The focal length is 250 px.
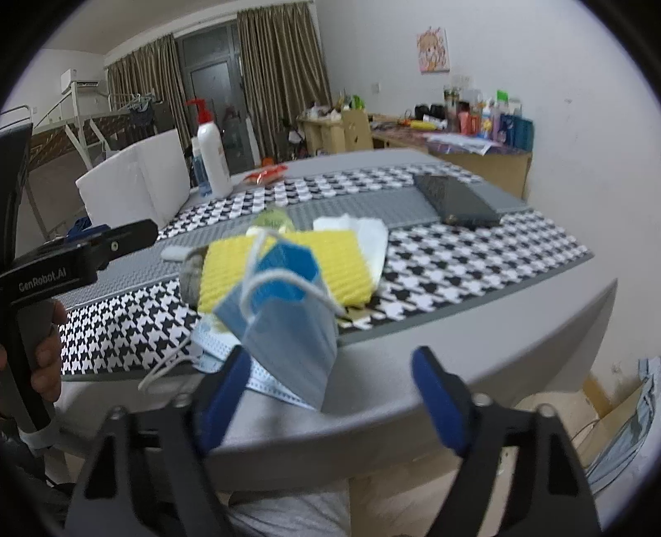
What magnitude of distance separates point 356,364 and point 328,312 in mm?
69

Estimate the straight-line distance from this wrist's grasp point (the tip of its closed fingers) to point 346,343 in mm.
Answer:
32

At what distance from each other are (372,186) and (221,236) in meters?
0.23

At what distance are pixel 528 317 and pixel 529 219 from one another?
0.20 metres

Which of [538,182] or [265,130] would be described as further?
[265,130]

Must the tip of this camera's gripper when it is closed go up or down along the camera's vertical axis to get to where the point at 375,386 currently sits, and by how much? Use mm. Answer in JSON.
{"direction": "down", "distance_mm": 23}

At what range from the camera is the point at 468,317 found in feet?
0.53

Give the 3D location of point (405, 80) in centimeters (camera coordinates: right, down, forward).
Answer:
(54.0, -146.4, 135.0)

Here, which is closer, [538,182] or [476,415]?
[476,415]

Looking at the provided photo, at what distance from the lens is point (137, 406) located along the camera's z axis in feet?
0.41

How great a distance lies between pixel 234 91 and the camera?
2.80 meters

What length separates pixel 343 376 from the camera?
0.14 m

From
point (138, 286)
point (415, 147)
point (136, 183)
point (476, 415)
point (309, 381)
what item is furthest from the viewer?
point (415, 147)

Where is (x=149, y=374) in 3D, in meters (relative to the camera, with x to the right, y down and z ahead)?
(-0.137, 0.070, 0.146)

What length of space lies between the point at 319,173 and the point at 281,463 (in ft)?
1.52

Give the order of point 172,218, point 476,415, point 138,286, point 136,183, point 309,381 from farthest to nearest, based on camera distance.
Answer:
point 172,218, point 136,183, point 138,286, point 309,381, point 476,415

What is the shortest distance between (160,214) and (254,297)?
15.59 inches

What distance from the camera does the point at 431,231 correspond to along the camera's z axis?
10.05 inches

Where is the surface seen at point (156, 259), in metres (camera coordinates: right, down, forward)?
(-0.235, -0.030, 0.284)

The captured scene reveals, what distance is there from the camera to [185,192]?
0.44 m

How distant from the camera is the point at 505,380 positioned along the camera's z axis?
138 millimetres

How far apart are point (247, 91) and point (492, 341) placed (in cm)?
400.7

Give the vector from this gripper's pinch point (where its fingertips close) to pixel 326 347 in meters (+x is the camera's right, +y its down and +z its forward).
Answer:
(-0.003, -0.006, -0.015)

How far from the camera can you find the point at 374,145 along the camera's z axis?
1.03 metres

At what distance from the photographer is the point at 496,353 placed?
135 millimetres

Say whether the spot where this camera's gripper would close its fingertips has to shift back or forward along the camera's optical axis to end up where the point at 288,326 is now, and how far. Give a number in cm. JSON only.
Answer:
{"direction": "back", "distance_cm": 4.8}

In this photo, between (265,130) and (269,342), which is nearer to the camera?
(269,342)
